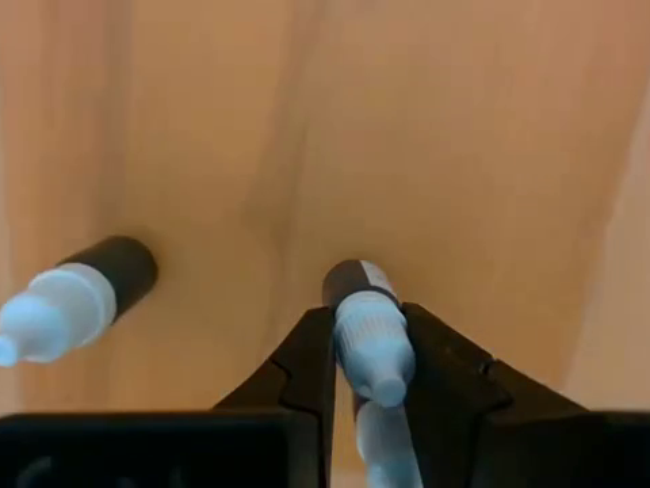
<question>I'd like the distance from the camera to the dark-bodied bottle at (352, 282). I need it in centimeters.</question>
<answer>10.0 cm</answer>
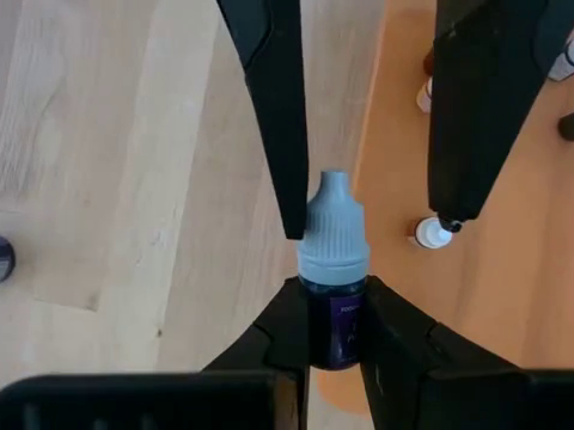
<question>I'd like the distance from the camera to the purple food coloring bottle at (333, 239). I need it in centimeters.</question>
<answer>9.4 cm</answer>
